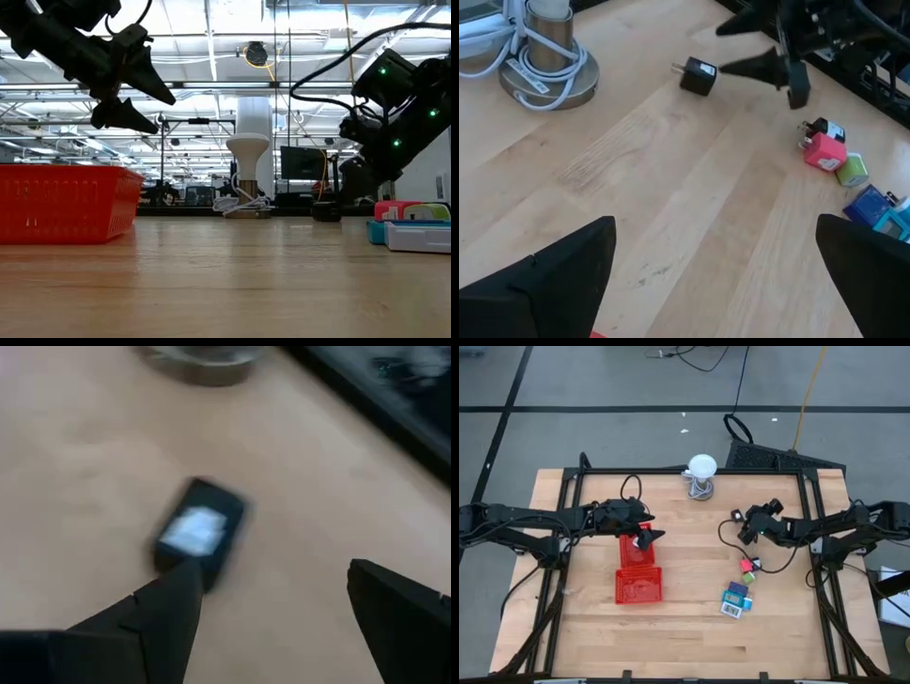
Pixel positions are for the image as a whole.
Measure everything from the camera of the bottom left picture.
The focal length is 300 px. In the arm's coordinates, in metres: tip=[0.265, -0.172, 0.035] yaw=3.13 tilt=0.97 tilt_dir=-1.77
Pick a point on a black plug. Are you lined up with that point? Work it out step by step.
Black plug: at (198, 534)
Spot straight below the gripper: (244, 604)
Offset right in the image ≈ -0.027 m
Offset up in the image ≈ 0.018 m
Image right, in the arm's axes = (cos(yaw), sin(yaw)) = (cos(3.13), sin(3.13)) = (-1.000, 0.012)
Image up, in the arm's axes = (-sin(yaw), cos(yaw)) = (-0.012, -1.000)
Move = offset right * image right + offset up * image up = -0.027 * (-1.000, 0.012) + 0.018 * (-0.012, -1.000) = (0.027, -0.018) m
Goal = tip + move = (0.265, -0.172) + (0.027, -0.018) = (0.292, -0.190) m
Length of the move = sqrt(0.027^2 + (-0.018)^2) = 0.032 m
Lined up (within 0.02 m)? 0.032 >= 0.02, so no
